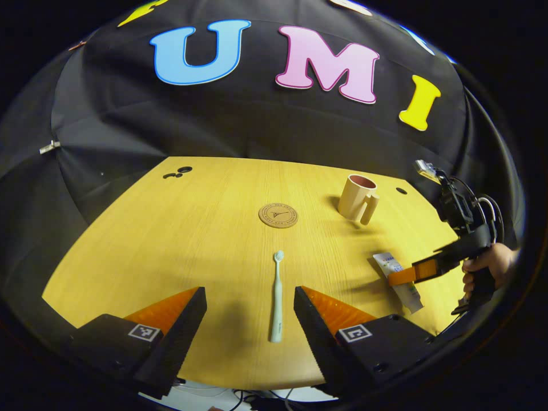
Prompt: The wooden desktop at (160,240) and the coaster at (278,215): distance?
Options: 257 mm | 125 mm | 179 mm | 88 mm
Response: 257 mm

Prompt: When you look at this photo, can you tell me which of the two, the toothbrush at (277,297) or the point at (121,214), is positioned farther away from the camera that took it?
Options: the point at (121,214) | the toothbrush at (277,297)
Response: the point at (121,214)

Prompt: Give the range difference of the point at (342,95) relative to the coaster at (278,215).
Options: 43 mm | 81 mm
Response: 81 mm

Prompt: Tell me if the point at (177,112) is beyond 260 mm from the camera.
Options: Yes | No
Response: Yes

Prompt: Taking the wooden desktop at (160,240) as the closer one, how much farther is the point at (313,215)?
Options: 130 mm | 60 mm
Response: 130 mm

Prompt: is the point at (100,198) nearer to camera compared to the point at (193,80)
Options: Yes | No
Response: No

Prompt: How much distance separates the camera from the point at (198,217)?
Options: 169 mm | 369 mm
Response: 369 mm

